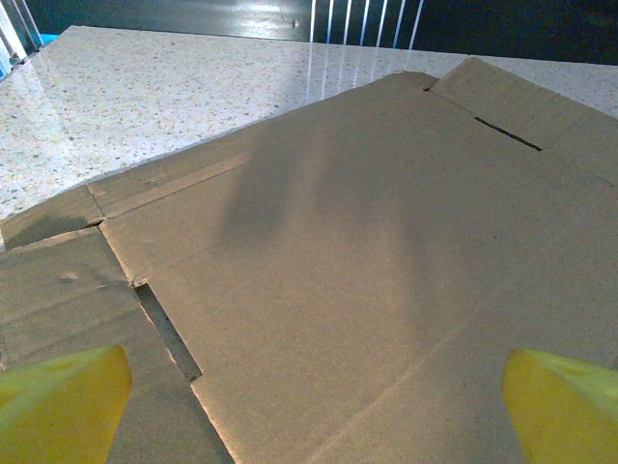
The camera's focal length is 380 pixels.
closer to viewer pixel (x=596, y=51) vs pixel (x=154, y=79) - Pixel (x=154, y=79)
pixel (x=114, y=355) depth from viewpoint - 8.8cm
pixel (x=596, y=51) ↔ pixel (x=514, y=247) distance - 34.5cm
